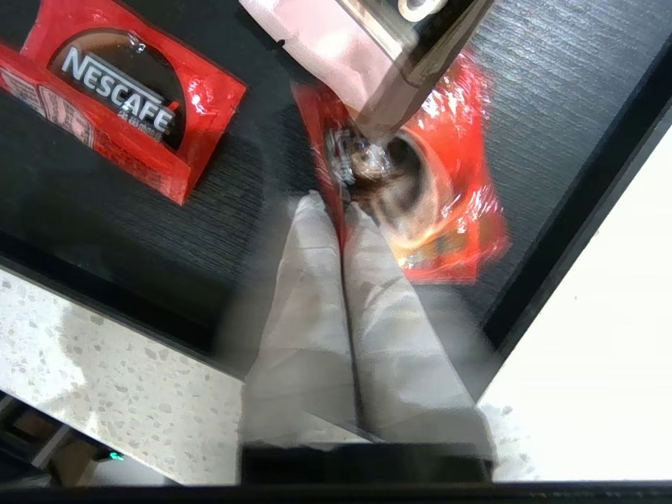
I want to know how far the spot at pixel (458, 249) is from the camera. [millimeters]
147
Tell me which of the spot at pixel (101, 402) and the spot at pixel (288, 80) sits nearer to the lens.
spot at pixel (288, 80)
Estimate the real-world distance between the spot at pixel (247, 57) and the spot at pixel (522, 123). [millimeters]
84
Give me the range from the camera to the spot at pixel (569, 202). [millimeters]
145
Distance, the spot at pixel (458, 249) to the spot at pixel (47, 122)? [millimeters]
136
Need depth of the spot at pixel (522, 123) from the camera. [millimeters]
139
Is the spot at pixel (47, 122) in excess of 180 millimetres from the lens? Return a boolean.
false
Now find how far the spot at pixel (288, 80) is from the spot at pixel (101, 402). [millimeters]
136
